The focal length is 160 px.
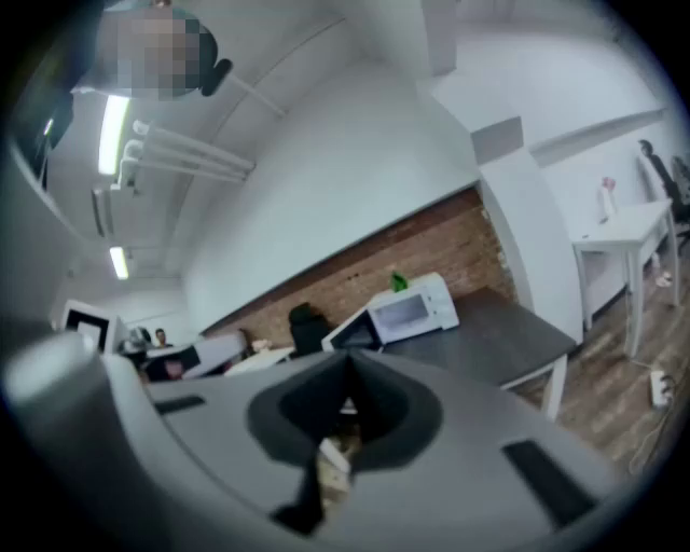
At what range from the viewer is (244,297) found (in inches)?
69.81

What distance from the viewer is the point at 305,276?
150.0 cm

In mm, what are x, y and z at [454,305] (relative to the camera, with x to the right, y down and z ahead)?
(670, 215, 913)

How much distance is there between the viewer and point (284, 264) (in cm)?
142.9

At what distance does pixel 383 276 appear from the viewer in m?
1.200

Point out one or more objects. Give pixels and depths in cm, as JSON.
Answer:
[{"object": "microwave", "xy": [405, 312], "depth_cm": 104.0}]

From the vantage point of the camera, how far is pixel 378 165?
100.0 centimetres

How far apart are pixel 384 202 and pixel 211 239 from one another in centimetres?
260.6

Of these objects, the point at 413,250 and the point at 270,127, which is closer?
the point at 413,250

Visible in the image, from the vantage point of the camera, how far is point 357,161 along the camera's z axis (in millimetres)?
1058

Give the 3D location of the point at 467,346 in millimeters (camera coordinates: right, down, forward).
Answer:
(453, 286, 506)

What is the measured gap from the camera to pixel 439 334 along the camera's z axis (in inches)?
27.46

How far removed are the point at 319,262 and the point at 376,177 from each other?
0.776 m

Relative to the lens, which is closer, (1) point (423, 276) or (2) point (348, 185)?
(1) point (423, 276)

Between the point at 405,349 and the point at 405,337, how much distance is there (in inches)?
4.59

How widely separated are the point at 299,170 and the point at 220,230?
5.142 ft

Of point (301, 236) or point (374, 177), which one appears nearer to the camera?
point (374, 177)

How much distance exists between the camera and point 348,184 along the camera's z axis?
110.5 cm
